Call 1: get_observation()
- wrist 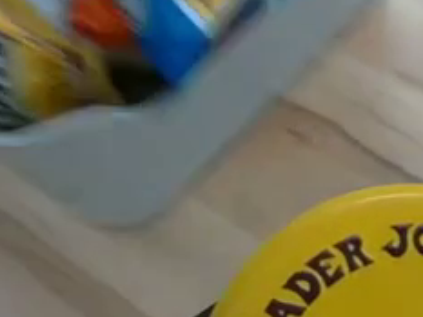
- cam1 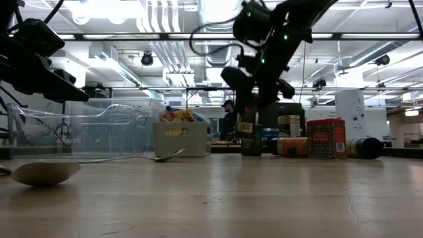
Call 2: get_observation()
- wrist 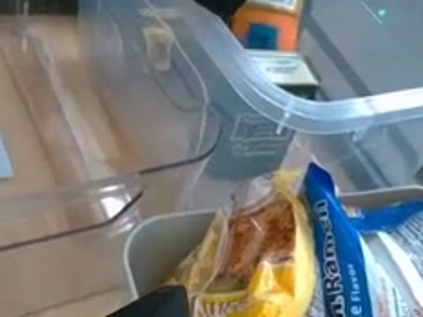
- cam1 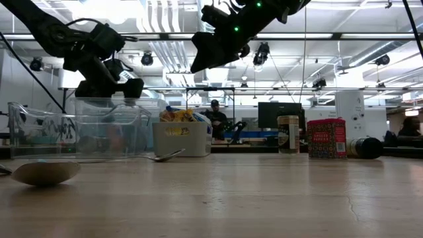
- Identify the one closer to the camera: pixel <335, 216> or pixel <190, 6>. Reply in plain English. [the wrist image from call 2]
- Pixel <335, 216> and pixel <190, 6> differ in depth, and the closer of them is pixel <335, 216>.
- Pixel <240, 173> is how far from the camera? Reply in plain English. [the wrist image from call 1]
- The range from the camera to pixel <240, 173> is 23.4 cm.
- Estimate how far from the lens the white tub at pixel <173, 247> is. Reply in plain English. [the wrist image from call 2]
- Along the camera's viewing axis, the white tub at pixel <173, 247> is 27.1 cm out.
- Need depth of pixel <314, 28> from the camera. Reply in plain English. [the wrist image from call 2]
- The range from the camera to pixel <314, 28> is 47.1 cm.
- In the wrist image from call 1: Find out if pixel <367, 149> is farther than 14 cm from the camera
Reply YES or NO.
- YES.
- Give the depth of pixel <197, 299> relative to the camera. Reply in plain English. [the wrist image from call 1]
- The distance between the lens and pixel <197, 299> is 21.3 cm.
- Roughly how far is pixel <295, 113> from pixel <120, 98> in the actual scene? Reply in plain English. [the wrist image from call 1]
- Straight-line distance, pixel <295, 113> to pixel <120, 98>: 7.5 cm.
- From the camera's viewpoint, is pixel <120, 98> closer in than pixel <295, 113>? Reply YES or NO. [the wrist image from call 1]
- YES.
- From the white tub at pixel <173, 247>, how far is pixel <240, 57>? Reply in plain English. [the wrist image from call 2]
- Taking depth into account, the white tub at pixel <173, 247> and pixel <240, 57> are 8.9 cm apart.
